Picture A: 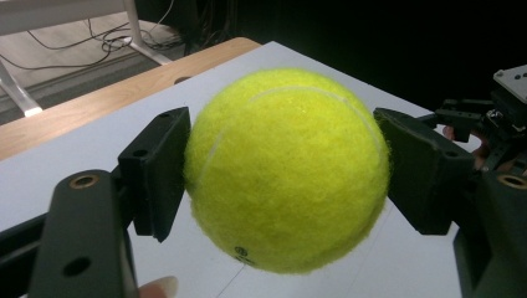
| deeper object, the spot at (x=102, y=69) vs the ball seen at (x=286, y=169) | the spot at (x=102, y=69) |
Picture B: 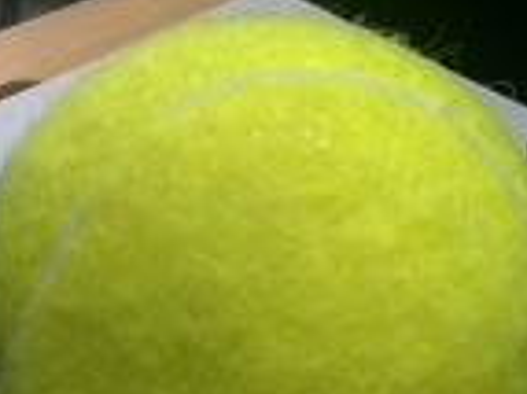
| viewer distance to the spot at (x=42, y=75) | 56.4 centimeters |
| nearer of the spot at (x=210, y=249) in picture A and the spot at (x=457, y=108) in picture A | the spot at (x=210, y=249) in picture A |
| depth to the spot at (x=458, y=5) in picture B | 132.6 centimeters |
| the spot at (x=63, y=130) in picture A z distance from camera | 39.7 centimeters |
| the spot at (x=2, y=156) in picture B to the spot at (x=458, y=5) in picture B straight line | 103.2 centimeters |
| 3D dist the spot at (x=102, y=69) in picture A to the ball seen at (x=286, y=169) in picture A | 200.9 centimeters |
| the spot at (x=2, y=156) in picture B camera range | 44.4 centimeters |
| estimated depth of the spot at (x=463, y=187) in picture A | 7.2 centimeters |
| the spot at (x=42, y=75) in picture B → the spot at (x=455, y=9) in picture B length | 92.2 centimeters |
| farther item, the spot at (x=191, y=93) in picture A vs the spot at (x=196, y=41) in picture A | the spot at (x=196, y=41) in picture A |
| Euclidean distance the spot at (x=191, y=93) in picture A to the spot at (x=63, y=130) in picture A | 19.4 centimeters |
